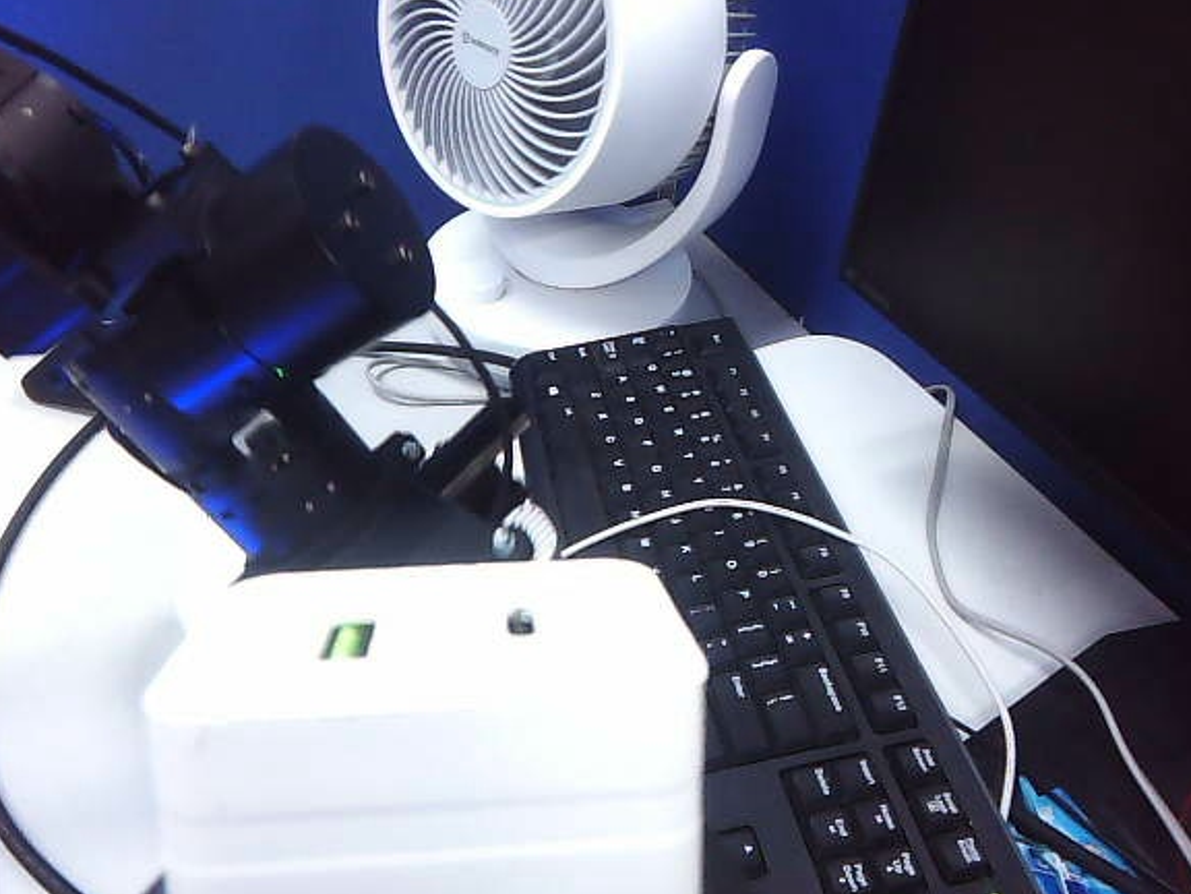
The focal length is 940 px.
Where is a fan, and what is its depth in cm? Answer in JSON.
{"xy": [563, 96], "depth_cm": 52.3}
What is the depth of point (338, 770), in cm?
6.8
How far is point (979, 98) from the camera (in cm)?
36.2
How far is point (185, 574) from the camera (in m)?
0.555
